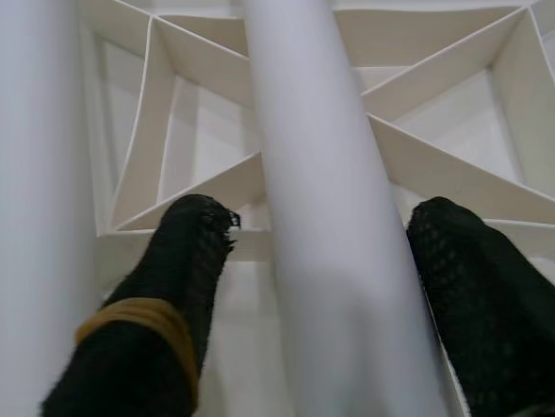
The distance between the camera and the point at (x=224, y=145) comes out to 7 in.
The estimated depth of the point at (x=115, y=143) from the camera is 7 in.
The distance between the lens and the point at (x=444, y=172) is 6 in.
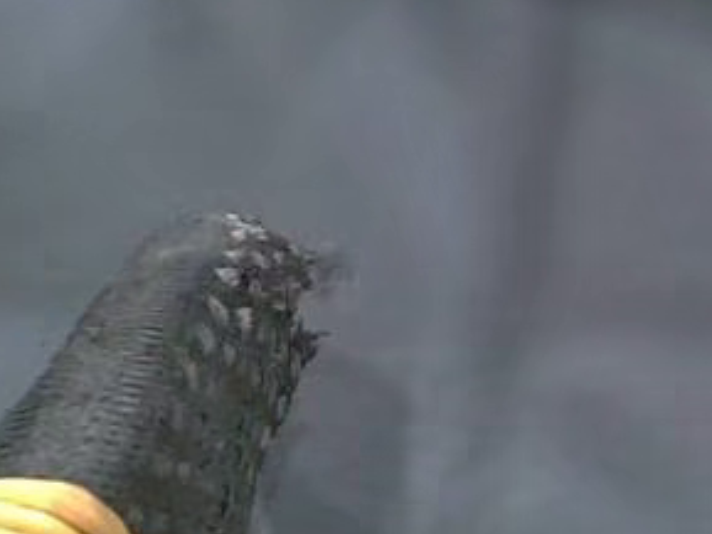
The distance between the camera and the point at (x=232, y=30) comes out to 7 in.
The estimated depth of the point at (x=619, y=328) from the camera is 5 in.
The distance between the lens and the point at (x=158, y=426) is 3 in.
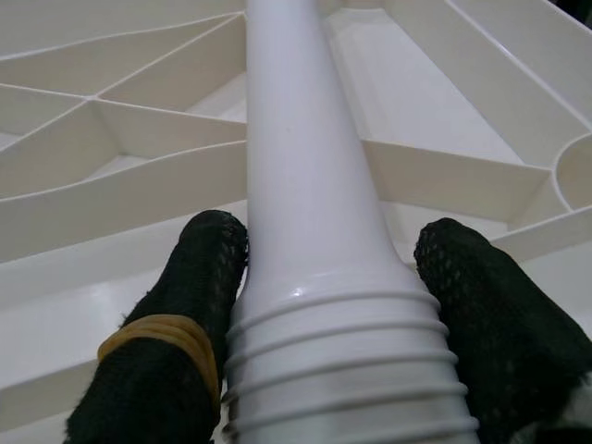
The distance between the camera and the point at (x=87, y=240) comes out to 6 in.
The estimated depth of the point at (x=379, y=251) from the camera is 3 in.
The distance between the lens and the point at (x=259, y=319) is 3 in.
